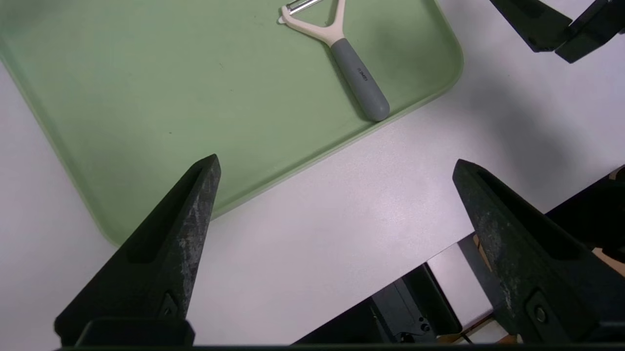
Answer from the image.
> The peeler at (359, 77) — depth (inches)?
11.5 in
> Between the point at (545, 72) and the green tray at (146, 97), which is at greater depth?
the point at (545, 72)
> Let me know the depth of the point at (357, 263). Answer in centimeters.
30.9 cm
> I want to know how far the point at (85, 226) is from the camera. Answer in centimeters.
27.8 cm
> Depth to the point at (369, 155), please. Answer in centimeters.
31.3 cm
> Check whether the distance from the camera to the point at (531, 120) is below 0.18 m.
no
